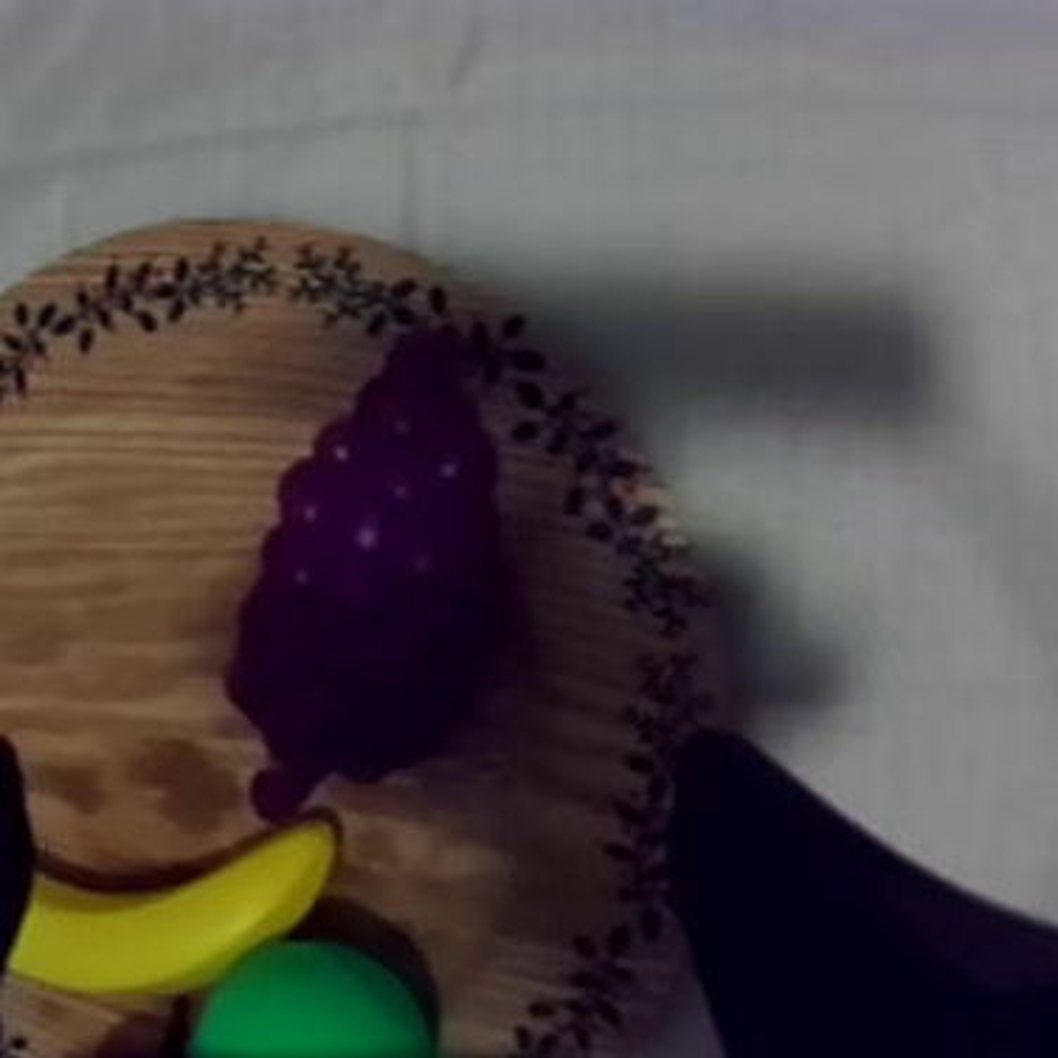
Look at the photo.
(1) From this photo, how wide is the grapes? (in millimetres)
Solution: 64 mm
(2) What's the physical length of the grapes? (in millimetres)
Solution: 113 mm
